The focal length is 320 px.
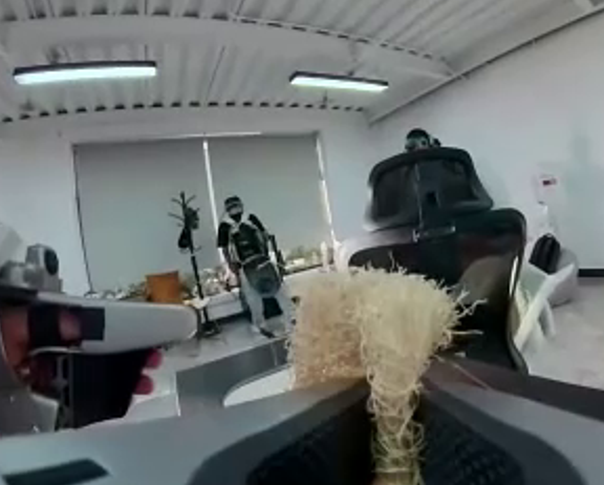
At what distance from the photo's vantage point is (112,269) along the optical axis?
3.990 meters

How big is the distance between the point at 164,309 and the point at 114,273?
4.468 m

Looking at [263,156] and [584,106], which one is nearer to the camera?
[584,106]

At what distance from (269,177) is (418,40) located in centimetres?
263.7

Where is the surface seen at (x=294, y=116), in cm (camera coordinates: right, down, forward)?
(-16.6, -184.7, 458.8)

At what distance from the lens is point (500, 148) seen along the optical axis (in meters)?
3.020

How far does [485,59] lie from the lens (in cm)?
291.7

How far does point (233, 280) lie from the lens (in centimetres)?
439.9

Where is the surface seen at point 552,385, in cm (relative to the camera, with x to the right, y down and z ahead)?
(34.1, 21.7, 34.0)

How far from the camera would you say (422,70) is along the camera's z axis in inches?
130.01

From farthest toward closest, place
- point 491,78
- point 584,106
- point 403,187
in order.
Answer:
point 491,78, point 584,106, point 403,187

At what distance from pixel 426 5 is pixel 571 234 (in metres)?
2.681

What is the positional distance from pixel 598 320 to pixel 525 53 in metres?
2.881

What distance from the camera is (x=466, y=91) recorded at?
10.924 ft

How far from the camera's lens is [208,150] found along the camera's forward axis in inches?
169.23

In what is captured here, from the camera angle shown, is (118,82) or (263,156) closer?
(118,82)

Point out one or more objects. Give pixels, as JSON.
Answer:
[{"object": "scrubber", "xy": [370, 330]}]

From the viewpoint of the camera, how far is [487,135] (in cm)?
315.4
